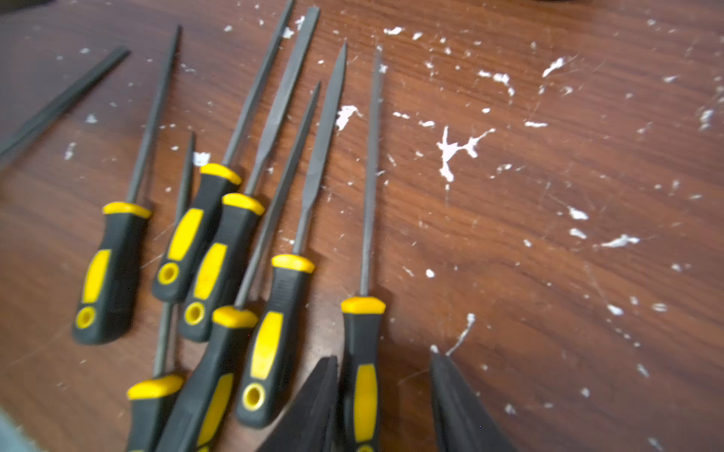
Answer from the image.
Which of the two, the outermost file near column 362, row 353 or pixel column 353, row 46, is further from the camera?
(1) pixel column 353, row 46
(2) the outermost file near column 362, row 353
(1)
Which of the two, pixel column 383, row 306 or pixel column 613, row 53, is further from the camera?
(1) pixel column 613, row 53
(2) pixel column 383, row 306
(1)
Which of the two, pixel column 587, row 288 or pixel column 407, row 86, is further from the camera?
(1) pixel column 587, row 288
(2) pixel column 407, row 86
(2)
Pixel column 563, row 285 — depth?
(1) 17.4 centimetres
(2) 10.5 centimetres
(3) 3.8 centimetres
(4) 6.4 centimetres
(2)
